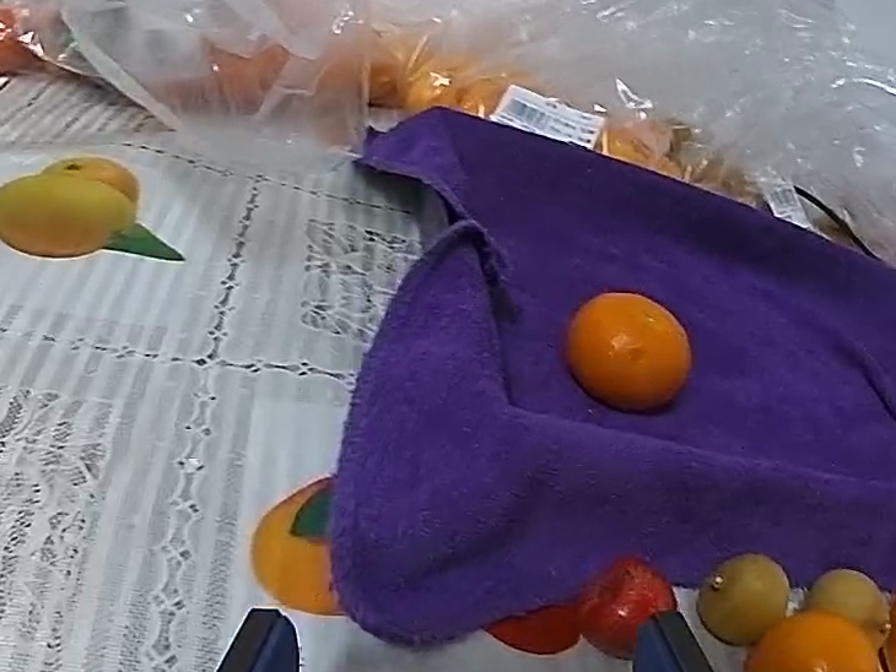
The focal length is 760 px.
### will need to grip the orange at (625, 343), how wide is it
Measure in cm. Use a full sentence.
To grasp the orange at (625, 343), the gripper must open about 4.1 centimetres.

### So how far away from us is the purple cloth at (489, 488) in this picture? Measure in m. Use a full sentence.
The range from the camera to the purple cloth at (489, 488) is 0.162 metres.

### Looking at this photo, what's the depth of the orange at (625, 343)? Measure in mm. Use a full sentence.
The camera is separated from the orange at (625, 343) by 228 millimetres.

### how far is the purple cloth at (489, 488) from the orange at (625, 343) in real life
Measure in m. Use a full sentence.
The vector from the orange at (625, 343) to the purple cloth at (489, 488) has a length of 0.089 metres.

